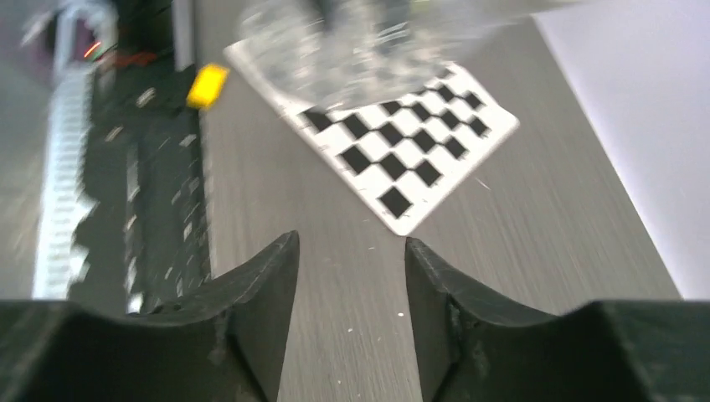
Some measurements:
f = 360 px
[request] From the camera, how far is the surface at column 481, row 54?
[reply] 66.2 centimetres.
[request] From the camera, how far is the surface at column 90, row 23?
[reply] 41.5 centimetres.
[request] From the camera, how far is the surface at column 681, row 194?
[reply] 59.5 centimetres.
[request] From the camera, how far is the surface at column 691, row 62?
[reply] 57.3 centimetres.
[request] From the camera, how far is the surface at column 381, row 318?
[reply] 39.1 centimetres.
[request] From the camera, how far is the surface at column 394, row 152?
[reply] 49.2 centimetres.
